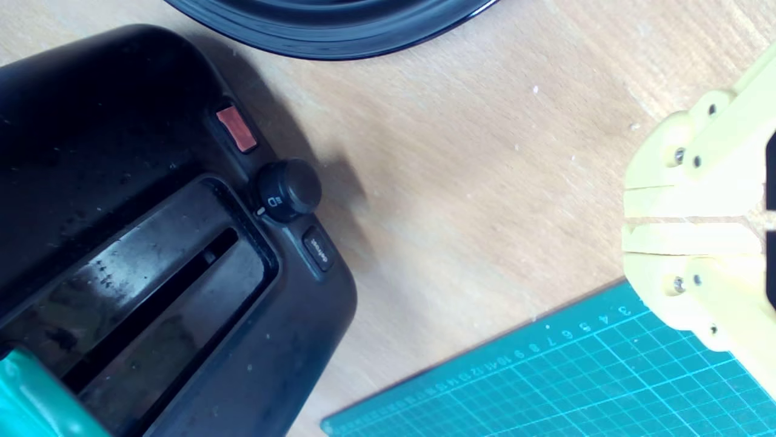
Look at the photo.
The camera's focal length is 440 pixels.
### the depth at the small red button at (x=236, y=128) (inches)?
10.2 inches

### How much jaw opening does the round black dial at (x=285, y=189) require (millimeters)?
38 millimeters

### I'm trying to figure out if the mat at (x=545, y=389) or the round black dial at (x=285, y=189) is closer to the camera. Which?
the round black dial

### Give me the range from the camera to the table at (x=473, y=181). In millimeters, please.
284 millimeters

